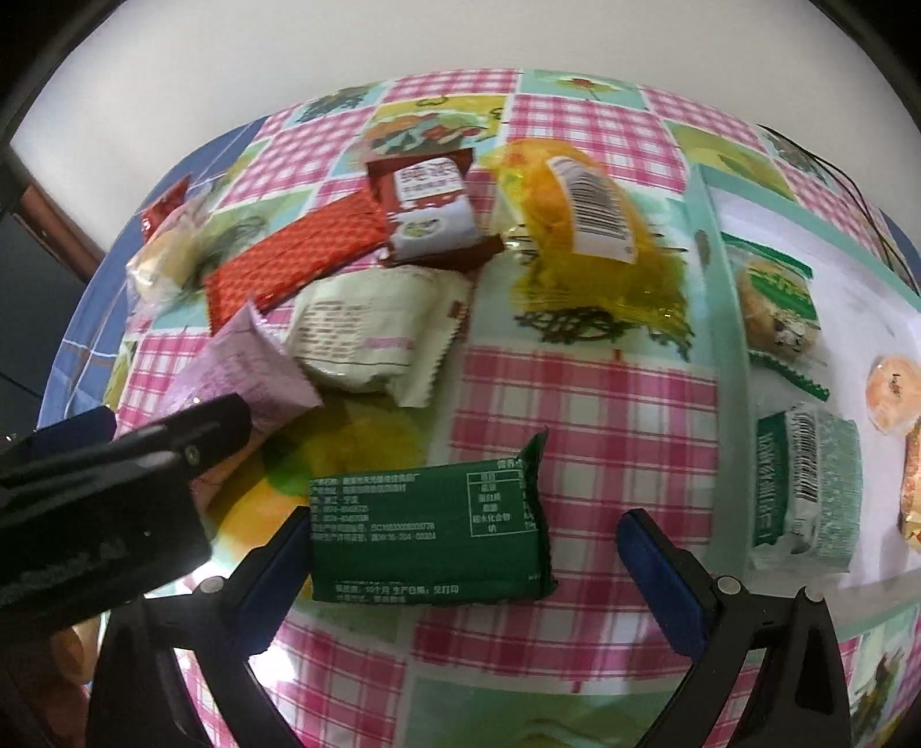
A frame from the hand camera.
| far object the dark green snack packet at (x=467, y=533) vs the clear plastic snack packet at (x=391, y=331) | the clear plastic snack packet |
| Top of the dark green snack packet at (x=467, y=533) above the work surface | 2.5 cm |
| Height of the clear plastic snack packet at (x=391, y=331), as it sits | 2.0 cm |
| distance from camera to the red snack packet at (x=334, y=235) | 16.2 cm |
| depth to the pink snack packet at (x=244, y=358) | 10.9 cm |
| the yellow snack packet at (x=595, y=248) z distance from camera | 10.0 cm |
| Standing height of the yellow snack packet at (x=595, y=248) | 4.9 cm |
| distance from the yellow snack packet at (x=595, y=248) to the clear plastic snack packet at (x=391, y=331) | 7.6 cm |
